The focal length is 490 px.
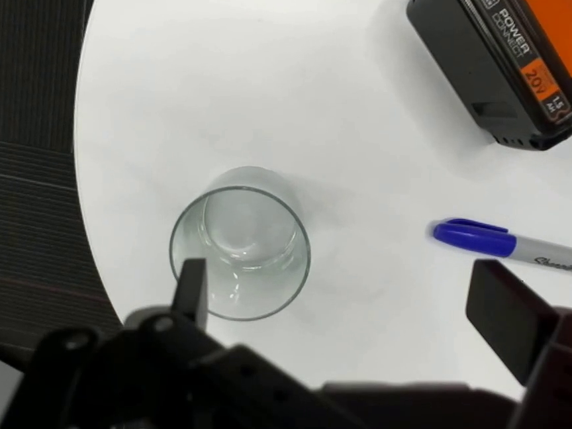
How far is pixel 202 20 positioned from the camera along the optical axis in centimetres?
32.6

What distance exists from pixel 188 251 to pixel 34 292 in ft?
3.076

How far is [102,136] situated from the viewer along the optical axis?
34.0 centimetres

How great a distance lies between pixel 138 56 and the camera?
329 mm

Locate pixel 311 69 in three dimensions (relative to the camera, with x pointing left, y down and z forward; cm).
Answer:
(-1.7, -9.9, 33.5)

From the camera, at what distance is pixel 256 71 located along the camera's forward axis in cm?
33.5

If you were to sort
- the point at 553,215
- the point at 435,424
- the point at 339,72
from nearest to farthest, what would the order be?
the point at 435,424 → the point at 339,72 → the point at 553,215

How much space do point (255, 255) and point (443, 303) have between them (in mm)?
147

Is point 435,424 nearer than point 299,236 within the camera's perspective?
Yes

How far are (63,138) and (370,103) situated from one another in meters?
0.874

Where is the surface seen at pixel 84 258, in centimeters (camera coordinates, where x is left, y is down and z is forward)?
(46.8, 10.2, 109.1)

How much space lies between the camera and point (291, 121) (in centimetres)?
34.3

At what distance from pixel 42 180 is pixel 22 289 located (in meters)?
0.276

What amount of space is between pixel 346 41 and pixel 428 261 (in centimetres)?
16.8

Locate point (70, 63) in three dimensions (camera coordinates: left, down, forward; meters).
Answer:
(0.448, -0.315, 0.982)

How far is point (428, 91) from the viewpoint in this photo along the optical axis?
0.340 meters

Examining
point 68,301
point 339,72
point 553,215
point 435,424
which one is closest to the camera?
point 435,424

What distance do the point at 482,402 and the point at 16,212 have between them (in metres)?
1.168

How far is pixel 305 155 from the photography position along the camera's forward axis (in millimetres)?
349

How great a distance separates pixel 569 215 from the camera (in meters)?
0.360

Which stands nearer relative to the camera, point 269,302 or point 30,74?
point 269,302

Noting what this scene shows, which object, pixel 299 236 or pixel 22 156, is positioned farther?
pixel 22 156

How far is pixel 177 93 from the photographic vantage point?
33.6 centimetres
